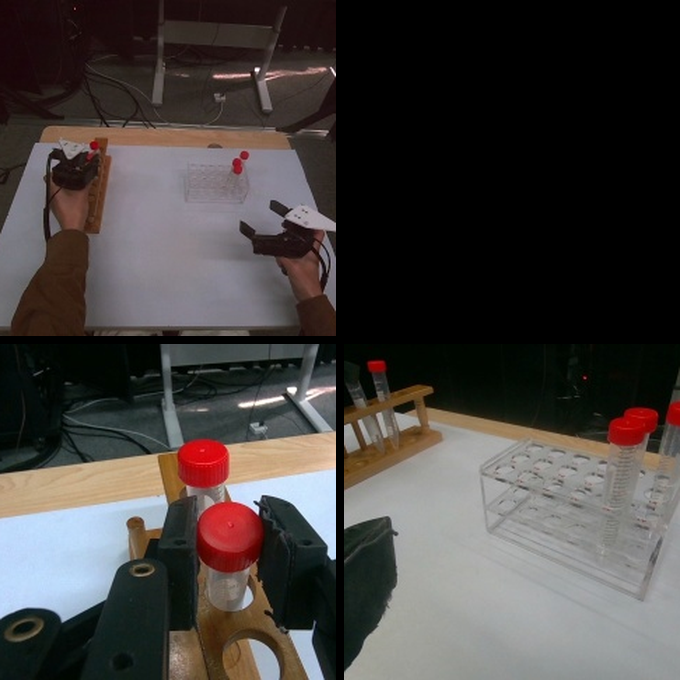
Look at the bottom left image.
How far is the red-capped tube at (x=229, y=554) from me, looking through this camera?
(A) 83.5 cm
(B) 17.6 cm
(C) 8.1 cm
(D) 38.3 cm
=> C
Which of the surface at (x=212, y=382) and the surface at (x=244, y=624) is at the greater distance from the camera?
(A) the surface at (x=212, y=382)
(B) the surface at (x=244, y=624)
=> A
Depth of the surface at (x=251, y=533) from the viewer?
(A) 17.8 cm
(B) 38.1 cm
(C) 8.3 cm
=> C
